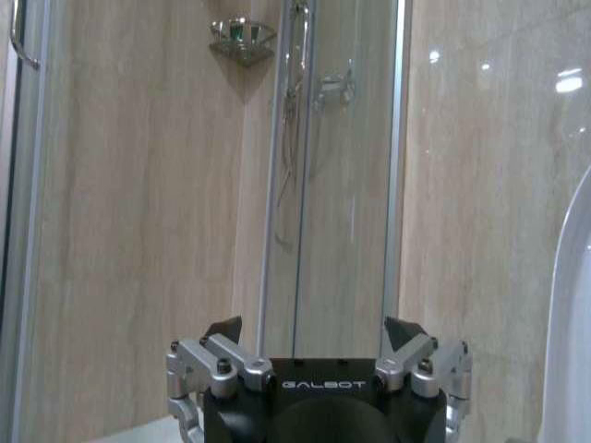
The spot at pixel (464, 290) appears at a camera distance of 760 millimetres.
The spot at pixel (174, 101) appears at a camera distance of 1310 millimetres.
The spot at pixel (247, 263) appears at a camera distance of 1424 millimetres.
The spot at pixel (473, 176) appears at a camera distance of 759 millimetres.
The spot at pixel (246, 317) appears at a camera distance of 1405 millimetres.
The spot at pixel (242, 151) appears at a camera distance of 1530 millimetres.
